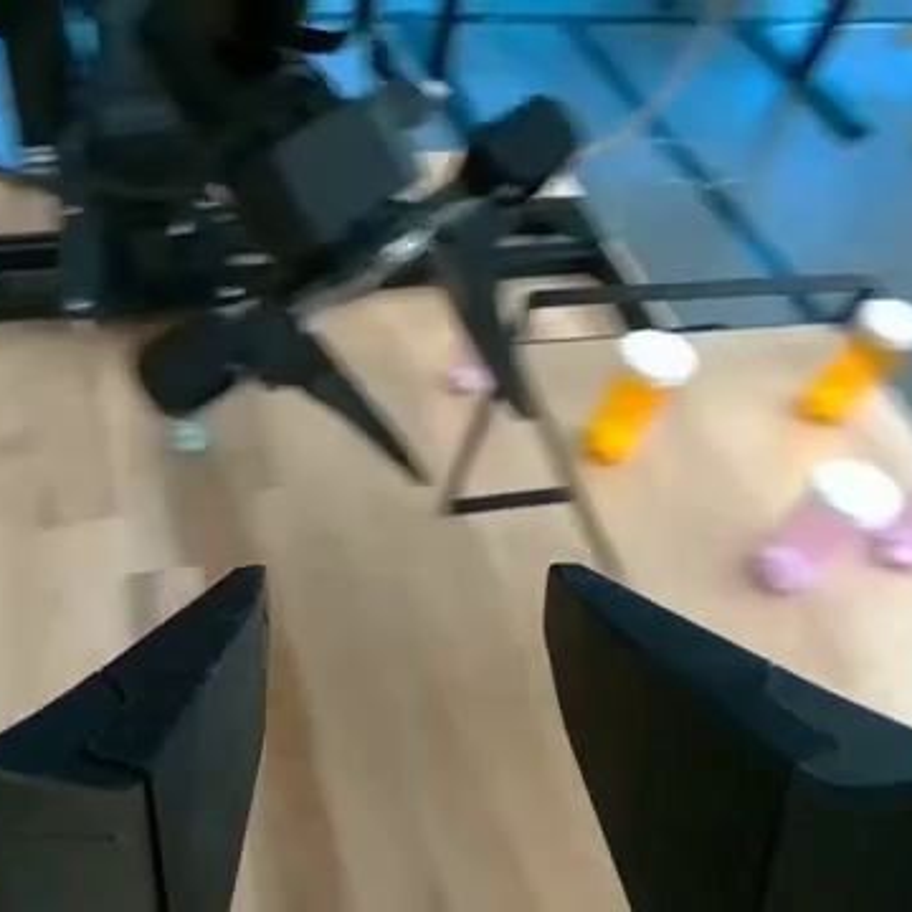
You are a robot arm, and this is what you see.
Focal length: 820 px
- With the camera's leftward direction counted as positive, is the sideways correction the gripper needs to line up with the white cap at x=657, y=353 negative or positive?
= negative
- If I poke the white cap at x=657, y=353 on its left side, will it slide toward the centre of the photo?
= no
